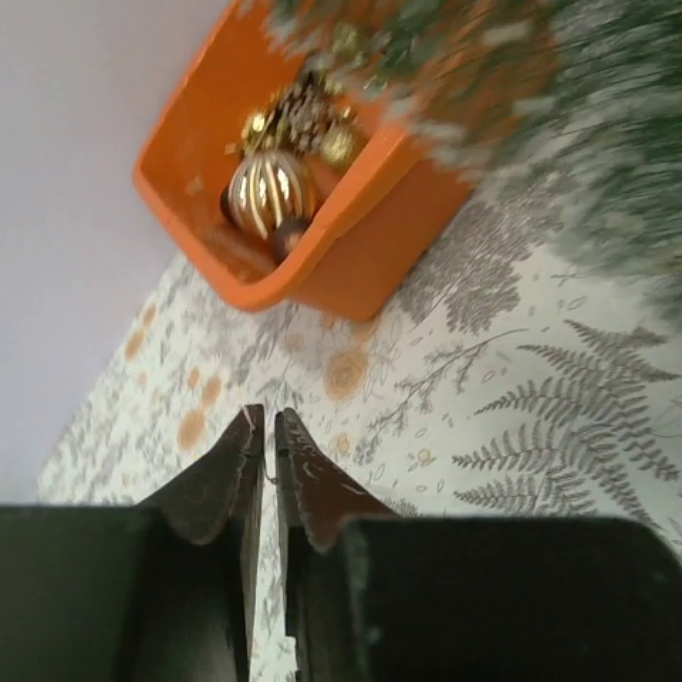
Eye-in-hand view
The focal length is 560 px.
Please say whether the orange tray at column 353, row 247 lies to the right of the robot's hand. Return a boolean. Answer: true
how far forward along the gripper's pointing direction is the orange tray at column 353, row 247 relative to the finger tips
In mm, please. Answer: 176mm
